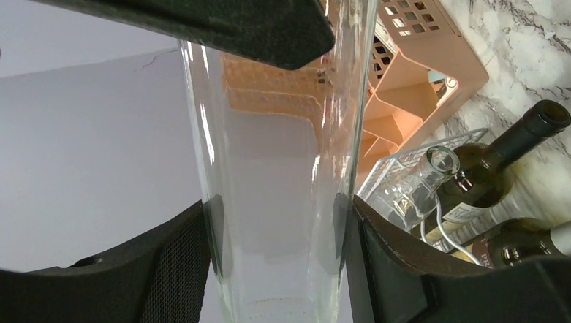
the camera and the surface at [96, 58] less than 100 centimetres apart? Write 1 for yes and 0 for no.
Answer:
1
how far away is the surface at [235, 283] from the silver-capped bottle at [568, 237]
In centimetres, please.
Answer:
28.7 centimetres or so.
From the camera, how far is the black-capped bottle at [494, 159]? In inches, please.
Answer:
Roughly 11.9 inches.
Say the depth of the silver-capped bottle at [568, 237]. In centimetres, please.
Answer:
About 25.3 centimetres from the camera.
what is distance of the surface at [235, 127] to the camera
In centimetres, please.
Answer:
I'd estimate 9.1 centimetres.
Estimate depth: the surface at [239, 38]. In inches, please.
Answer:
Estimated at 2.6 inches.
